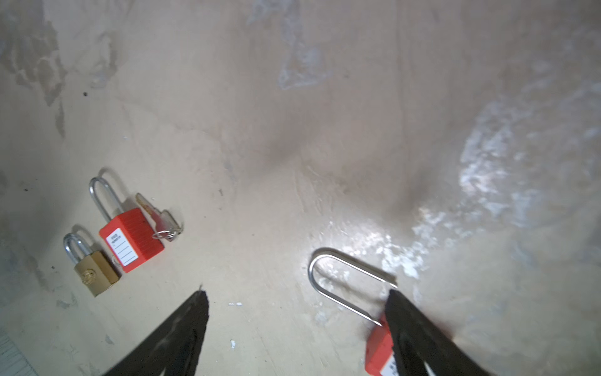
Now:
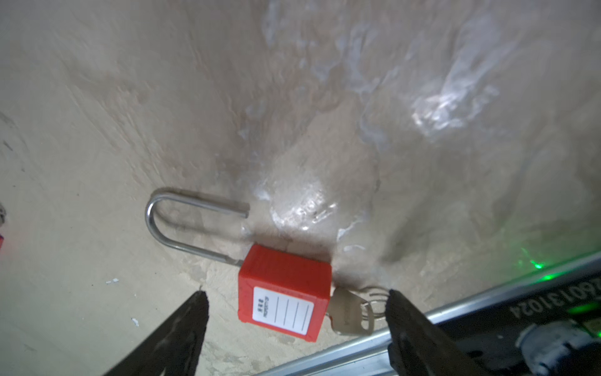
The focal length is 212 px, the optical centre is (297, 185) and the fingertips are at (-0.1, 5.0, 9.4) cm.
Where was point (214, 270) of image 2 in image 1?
[338, 319]
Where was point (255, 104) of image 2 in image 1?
[434, 214]
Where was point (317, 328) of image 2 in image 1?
out of view
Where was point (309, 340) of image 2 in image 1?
out of view
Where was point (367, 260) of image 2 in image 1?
[488, 347]
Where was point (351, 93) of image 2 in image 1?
[513, 225]
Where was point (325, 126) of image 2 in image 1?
[485, 240]
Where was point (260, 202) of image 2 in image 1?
[407, 277]
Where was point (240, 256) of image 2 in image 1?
[369, 313]
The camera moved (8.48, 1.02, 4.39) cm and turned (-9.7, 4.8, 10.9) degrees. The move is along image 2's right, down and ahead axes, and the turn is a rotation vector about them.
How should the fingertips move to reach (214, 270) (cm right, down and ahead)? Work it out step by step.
Match in image 1: (338, 319)
Lens distortion: small
Corrected for the turn = (338, 319) rotated by (9.7, -4.8, -10.9) degrees = (336, 264)
Shift in x = 336 - 214 = 122 px
Pixels from centre = 336 - 297 = 39 px
Depth = (focal length × move right - pixels from centre × move ahead) / shift = (212 × 8.48 - 39 × 4.39) / 122 = (1797.76 - 171.21) / 122 = 1626.55 / 122 = 13.3 cm
Right of the camera ≈ -5.2 cm
Down from the camera ≈ 5.1 cm
From the fingertips = (right, down, depth) - fingertips = (-5.2, 5.1, 13.3) - (-0.1, 5.0, 9.4) = (-5.1, 0.1, 3.9) cm
If I closed now, would that point be between the fingertips? no
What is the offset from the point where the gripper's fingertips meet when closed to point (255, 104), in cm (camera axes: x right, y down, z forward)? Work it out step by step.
Match in image 1: (434, 214)
Lens distortion: small
Corrected for the turn = (434, 214) rotated by (9.7, -4.8, -10.9) degrees = (410, 154)
Shift in x = 410 - 255 = 155 px
Pixels from centre = 410 - 297 = 113 px
Depth = (focal length × move right - pixels from centre × move ahead) / shift = (212 × 8.48 - 113 × 4.39) / 155 = (1797.76 - 496.07) / 155 = 1301.69 / 155 = 8.4 cm
Right of the camera ≈ -1.6 cm
Down from the camera ≈ -3.0 cm
From the fingertips = (right, down, depth) - fingertips = (-1.6, -3.0, 8.4) - (-0.1, 5.0, 9.4) = (-1.5, -8.0, -1.0) cm
If I closed now, would that point be between the fingertips? no
